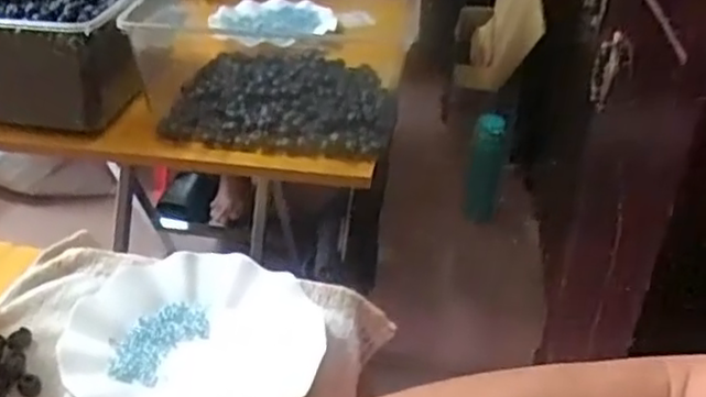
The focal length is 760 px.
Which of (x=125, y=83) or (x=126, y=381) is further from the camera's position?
(x=125, y=83)

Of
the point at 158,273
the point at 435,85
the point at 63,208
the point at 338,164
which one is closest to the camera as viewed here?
the point at 158,273

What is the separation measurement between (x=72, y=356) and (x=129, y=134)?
1.248 feet

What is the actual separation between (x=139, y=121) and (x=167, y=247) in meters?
0.623

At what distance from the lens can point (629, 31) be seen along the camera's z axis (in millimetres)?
838

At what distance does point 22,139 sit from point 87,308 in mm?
371

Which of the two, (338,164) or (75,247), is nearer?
(75,247)

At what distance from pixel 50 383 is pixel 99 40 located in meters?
0.389

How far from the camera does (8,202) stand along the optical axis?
163.0cm

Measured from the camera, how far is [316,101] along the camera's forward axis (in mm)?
974

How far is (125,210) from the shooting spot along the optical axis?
3.834ft

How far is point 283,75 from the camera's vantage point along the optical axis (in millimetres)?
977

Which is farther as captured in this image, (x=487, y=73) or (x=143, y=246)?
(x=487, y=73)

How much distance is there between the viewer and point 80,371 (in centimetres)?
50.3

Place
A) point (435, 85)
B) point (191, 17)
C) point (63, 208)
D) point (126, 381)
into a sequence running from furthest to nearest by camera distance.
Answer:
1. point (435, 85)
2. point (63, 208)
3. point (191, 17)
4. point (126, 381)

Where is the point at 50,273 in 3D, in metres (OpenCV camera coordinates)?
(-0.255, 0.063, 0.614)

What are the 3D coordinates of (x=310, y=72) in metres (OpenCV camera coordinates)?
(-0.058, -0.164, 0.990)

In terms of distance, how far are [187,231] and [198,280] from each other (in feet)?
2.831

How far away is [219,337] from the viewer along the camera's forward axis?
1.849 ft

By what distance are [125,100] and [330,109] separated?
269 millimetres

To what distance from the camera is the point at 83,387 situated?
492 millimetres

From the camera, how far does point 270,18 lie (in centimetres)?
116.2

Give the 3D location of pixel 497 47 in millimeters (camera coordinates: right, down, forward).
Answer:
(341, -364, 1915)
